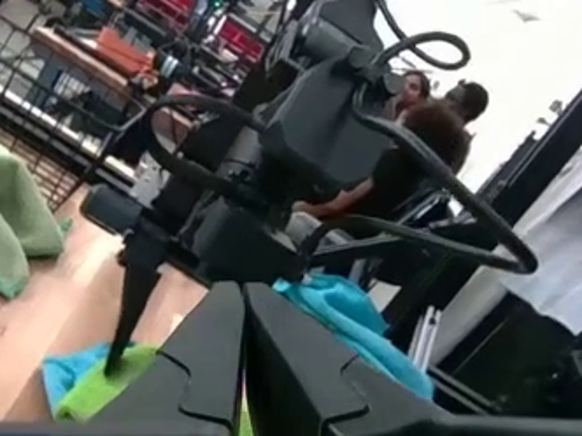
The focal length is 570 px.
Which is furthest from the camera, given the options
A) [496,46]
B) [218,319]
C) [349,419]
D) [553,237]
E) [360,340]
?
[496,46]

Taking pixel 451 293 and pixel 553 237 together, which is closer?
pixel 451 293

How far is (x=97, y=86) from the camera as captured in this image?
170.2cm

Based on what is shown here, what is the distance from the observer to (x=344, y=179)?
1.034ft

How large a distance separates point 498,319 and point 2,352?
352.5 cm

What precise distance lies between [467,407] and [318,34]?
66.6cm

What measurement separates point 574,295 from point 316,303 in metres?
2.724

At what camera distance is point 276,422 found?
0.082 m

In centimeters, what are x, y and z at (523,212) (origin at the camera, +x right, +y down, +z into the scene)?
(29.3, -0.7, 78.8)

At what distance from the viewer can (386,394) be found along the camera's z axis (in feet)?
0.222

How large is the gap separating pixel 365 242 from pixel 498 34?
4.304m

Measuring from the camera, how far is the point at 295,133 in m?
0.304

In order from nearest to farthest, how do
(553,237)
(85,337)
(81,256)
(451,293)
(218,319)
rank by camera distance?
(218,319)
(85,337)
(81,256)
(451,293)
(553,237)

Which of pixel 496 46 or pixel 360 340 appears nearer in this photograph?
pixel 360 340

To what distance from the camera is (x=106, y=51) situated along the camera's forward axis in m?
1.936

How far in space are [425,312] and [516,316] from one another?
282.9 centimetres

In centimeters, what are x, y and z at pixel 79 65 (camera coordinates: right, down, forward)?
(-65.5, -47.5, 167.8)

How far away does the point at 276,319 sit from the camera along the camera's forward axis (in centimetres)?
8.7

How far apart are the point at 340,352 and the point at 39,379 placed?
1.112ft

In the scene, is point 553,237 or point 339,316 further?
point 553,237

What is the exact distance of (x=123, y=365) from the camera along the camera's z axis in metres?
0.359

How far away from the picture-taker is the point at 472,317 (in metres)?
3.768

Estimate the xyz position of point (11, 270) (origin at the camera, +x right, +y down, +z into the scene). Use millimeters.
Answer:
(-218, 41, 416)
